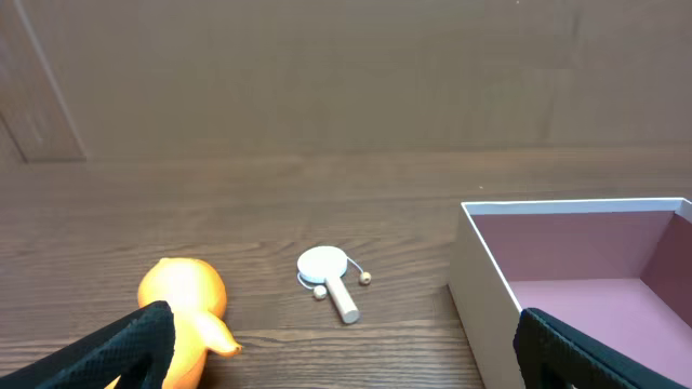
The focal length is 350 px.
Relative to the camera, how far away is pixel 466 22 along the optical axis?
0.521m

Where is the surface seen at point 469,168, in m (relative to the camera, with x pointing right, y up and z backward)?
(0.192, 0.045, -0.559)

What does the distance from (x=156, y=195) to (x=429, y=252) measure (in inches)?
15.13

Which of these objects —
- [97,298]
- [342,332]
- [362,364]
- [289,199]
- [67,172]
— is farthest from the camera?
[67,172]

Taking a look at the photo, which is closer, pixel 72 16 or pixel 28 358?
pixel 28 358

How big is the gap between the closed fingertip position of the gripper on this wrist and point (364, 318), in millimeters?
222

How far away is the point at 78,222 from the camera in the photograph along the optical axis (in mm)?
439

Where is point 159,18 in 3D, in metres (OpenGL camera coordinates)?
(-0.272, 0.254, -0.498)

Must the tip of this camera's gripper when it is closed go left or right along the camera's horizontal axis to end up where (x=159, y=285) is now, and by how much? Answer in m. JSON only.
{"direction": "left", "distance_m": 0.139}

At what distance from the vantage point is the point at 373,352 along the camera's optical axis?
0.275 meters

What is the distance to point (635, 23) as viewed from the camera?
0.532 meters

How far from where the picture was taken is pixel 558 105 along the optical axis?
23.36 inches

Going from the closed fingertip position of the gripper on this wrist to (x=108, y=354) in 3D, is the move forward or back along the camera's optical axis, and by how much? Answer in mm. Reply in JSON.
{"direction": "back", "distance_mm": 26}

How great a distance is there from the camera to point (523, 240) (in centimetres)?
30.9

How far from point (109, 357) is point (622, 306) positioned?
15.02 inches

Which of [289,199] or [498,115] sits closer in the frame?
[289,199]

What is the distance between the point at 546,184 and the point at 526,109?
0.156 metres

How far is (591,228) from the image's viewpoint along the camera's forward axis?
30.4cm

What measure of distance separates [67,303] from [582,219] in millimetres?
469

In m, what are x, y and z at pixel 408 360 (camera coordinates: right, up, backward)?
(0.045, -0.126, -0.269)

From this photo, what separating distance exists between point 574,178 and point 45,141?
33.70 inches

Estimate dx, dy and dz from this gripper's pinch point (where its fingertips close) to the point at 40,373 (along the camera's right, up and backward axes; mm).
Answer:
(-51, 4, 37)

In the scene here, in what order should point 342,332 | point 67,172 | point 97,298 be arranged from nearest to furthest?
point 342,332 → point 97,298 → point 67,172

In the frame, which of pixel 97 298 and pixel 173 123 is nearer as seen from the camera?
pixel 97 298

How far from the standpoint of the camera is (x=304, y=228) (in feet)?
1.387

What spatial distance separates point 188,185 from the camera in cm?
52.1

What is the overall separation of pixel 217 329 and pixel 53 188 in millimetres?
464
